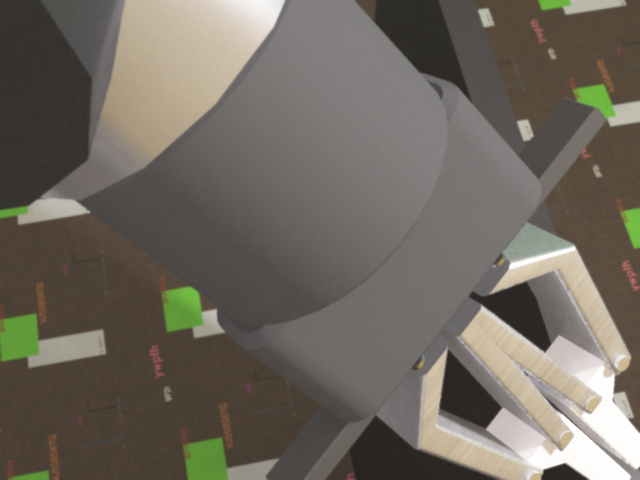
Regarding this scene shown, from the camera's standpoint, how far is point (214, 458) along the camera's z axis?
1.577 metres

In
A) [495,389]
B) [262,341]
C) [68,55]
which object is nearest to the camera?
[68,55]

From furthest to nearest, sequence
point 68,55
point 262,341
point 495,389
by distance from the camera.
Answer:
point 495,389
point 262,341
point 68,55

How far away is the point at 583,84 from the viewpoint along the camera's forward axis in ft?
6.276

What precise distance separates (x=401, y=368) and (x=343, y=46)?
91 millimetres

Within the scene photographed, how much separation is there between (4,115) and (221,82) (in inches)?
1.61

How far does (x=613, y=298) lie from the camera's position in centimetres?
170.8

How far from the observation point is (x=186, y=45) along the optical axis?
0.184 metres

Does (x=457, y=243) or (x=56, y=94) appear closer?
(x=56, y=94)

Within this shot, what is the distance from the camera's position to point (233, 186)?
8.04 inches

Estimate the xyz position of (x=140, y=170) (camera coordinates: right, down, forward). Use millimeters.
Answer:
(-34, -13, 200)

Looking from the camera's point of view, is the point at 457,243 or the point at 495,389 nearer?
the point at 457,243

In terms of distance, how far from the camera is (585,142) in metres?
0.282

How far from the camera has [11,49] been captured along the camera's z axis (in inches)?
5.89

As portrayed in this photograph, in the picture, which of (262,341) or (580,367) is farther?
(580,367)

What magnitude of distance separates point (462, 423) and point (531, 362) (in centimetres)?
3.2

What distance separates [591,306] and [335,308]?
0.087 metres

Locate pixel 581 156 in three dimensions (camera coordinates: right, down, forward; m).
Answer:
(0.459, -0.146, 1.839)

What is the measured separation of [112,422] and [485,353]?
1.393m

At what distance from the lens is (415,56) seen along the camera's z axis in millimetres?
676

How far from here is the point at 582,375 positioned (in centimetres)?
31.1

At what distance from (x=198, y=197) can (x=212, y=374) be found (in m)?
1.459

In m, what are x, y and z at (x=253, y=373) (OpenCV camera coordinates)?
(-0.104, 0.209, 1.642)
